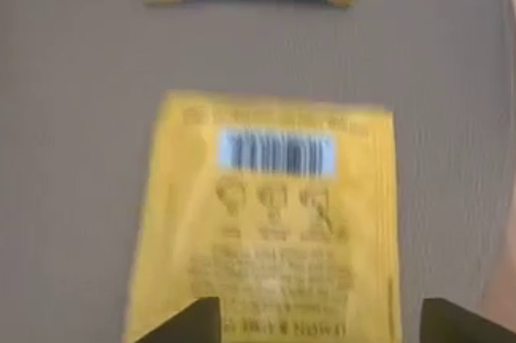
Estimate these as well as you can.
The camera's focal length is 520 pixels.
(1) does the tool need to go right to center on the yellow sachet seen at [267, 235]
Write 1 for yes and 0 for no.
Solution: 0
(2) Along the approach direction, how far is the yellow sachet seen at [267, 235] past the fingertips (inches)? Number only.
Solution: 0.9
